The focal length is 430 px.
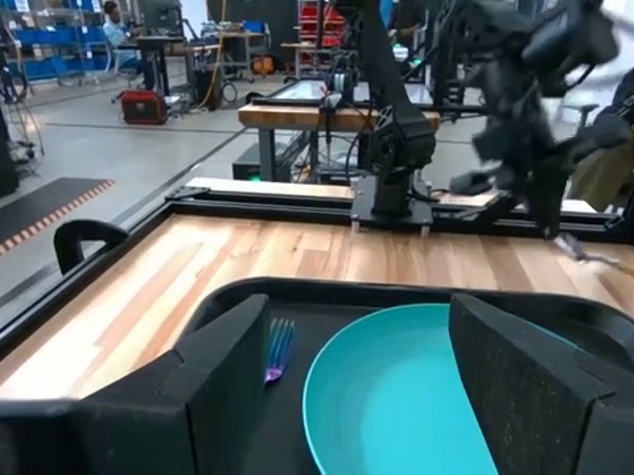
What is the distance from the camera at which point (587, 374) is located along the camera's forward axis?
6.5 cm

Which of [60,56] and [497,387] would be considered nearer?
[497,387]

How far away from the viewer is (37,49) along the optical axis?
501.5cm

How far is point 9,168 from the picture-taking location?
10.355 feet

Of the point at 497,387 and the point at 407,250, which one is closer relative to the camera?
the point at 497,387

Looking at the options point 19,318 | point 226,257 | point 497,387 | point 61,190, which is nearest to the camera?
point 497,387

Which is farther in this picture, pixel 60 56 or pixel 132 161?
pixel 60 56

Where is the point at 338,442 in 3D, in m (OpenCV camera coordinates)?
(0.016, 0.152, 0.314)

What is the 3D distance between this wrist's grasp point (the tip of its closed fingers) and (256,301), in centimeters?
2.9

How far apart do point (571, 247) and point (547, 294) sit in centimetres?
17.6

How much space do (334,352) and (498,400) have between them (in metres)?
0.308

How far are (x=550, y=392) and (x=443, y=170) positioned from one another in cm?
330.1

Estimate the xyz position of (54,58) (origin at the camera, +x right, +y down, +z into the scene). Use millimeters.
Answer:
(-3117, -2129, 5126)

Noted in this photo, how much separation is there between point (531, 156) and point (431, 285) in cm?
17.4

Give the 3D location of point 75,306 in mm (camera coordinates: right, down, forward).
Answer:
(-270, 78, 482)

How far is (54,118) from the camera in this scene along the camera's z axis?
5.067 metres

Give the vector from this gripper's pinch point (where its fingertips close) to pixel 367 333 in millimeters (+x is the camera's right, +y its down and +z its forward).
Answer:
(36, 72, 300)

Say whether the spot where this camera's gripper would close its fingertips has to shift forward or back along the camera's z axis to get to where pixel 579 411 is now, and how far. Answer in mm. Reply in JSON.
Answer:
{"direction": "back", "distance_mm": 49}

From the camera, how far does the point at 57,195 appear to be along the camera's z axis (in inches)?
121.36

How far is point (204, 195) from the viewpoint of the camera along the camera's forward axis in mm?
759

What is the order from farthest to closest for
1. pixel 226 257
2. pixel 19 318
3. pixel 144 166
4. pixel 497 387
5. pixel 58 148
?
pixel 58 148
pixel 144 166
pixel 226 257
pixel 19 318
pixel 497 387

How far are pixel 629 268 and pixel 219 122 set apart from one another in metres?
5.011

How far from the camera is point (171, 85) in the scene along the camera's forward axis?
5666 mm

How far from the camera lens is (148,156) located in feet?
12.865

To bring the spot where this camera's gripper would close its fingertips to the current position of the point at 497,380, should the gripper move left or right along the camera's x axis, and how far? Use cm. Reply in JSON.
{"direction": "right", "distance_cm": 2.3}

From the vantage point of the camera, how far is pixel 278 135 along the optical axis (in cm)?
212.1

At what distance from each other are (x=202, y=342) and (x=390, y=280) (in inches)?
18.58
